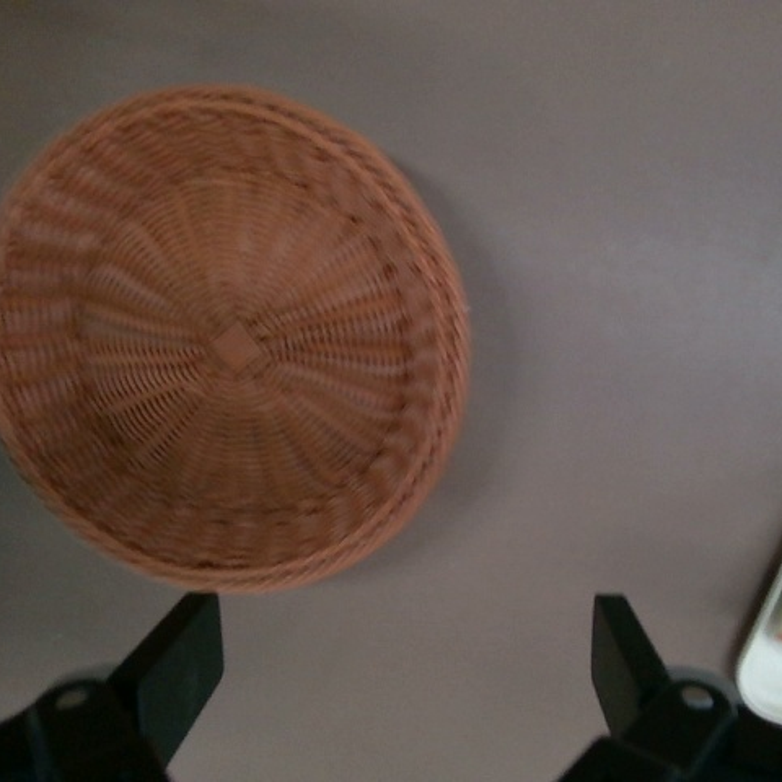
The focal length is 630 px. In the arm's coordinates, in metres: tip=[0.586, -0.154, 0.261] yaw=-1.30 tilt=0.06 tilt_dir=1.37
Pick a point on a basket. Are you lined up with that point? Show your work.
Basket: pixel (220, 329)
Going straight down, the gripper lands at: (456, 443)
Offset right in the image ≈ -0.150 m
Offset up in the image ≈ 0.065 m
Image right, in the arm's axes = (cos(yaw), sin(yaw)) = (cos(-1.30), sin(-1.30)) = (0.267, -0.964)
Image up, in the arm's axes = (-sin(yaw), cos(yaw)) = (0.964, 0.267)
Move = offset right × image right + offset up × image up = -0.150 × (0.267, -0.964) + 0.065 × (0.964, 0.267) = (0.023, 0.162) m
New position = tip + move = (0.586, -0.154) + (0.023, 0.162) = (0.609, 0.008) m
Length of the move = √(0.023² + 0.162²) = 0.164 m
Lined up (within 0.02 m)? 0.164 ≥ 0.02, so no
